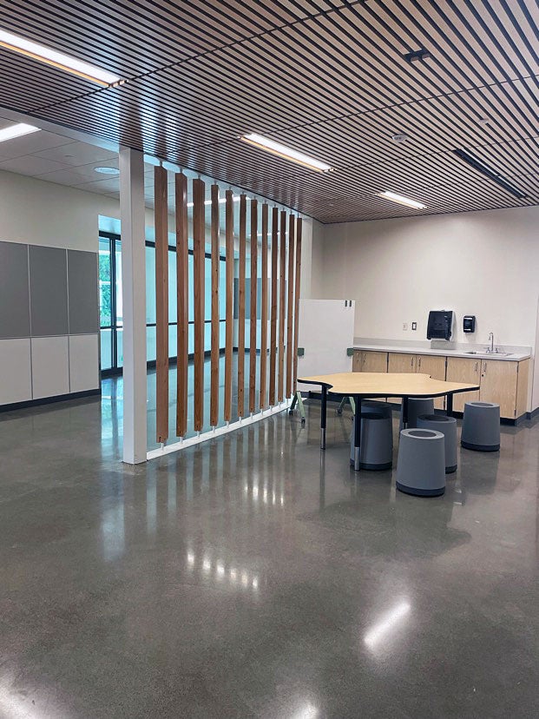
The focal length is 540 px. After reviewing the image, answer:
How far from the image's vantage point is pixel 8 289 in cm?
776

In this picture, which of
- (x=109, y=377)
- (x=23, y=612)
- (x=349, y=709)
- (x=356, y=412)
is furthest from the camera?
(x=109, y=377)

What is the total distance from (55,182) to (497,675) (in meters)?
8.48

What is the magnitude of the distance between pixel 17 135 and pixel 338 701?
6.10 metres

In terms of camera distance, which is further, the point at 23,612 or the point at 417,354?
the point at 417,354

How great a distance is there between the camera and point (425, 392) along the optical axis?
213 inches

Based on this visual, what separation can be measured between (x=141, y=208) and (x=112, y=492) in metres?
2.74

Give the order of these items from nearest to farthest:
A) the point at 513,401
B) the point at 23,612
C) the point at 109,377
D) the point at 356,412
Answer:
the point at 23,612 → the point at 356,412 → the point at 513,401 → the point at 109,377

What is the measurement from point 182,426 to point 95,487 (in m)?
1.40

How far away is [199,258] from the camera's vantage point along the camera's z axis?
20.0 feet

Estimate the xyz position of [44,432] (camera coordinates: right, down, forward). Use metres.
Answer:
(-2.83, 0.92, 6.80)

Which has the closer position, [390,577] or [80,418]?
[390,577]

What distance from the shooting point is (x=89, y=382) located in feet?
30.2

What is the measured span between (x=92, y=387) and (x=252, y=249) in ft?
13.2

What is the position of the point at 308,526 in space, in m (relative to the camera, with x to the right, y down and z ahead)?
(0.30, 1.28, 4.14)

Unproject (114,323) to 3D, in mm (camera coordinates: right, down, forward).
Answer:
(-3527, -818, 12289)

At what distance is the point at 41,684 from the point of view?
2402mm

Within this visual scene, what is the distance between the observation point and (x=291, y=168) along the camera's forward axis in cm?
581

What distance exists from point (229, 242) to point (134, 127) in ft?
7.80

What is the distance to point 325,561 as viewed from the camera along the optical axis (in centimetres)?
359

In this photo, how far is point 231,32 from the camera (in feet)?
9.88

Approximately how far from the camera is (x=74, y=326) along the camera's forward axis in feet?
29.1

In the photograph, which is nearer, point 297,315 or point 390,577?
point 390,577
